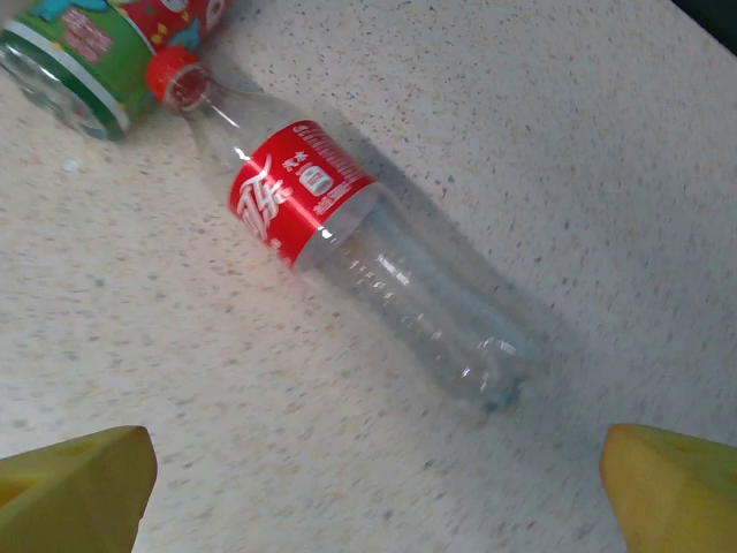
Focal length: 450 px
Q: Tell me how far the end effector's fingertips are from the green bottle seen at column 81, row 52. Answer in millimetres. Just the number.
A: 224
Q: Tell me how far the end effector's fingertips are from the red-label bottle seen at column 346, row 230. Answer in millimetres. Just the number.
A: 126
